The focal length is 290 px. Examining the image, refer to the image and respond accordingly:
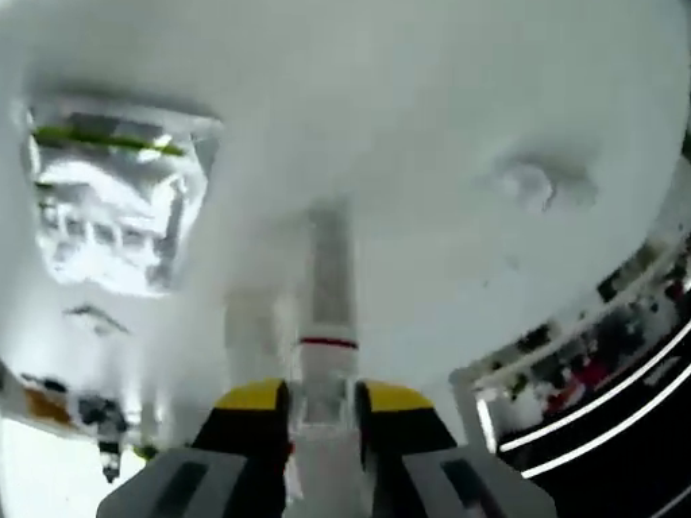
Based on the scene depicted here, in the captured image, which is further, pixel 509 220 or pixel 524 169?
pixel 509 220

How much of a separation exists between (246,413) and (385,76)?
5.83 inches

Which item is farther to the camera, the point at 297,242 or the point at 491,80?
the point at 297,242

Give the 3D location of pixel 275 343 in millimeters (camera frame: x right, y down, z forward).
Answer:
(-54, 67, 215)

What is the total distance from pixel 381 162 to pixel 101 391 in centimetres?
75.3

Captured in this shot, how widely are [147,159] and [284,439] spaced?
0.447 ft

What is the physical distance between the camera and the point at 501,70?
0.385 feet

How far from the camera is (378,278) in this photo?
25.3 cm

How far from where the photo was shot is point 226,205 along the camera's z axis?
151 millimetres

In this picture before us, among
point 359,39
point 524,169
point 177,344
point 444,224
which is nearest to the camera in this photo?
point 359,39

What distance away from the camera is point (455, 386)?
2299mm

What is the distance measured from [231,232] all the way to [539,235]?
0.307 metres

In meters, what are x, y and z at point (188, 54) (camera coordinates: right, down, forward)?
(-0.062, -0.084, 0.082)

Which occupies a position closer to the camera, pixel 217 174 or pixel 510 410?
pixel 217 174

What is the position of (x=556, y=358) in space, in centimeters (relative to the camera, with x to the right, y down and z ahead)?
(289.7, 133.1, 295.1)

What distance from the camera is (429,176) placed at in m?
0.171

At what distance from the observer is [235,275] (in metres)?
0.204

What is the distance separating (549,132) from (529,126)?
26mm

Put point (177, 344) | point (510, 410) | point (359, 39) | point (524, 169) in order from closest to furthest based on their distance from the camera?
point (359, 39)
point (524, 169)
point (177, 344)
point (510, 410)

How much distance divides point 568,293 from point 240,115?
73.8cm

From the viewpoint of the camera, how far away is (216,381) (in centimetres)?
41.9

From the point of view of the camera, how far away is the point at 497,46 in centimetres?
10.5

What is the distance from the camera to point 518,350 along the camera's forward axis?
3.392 m
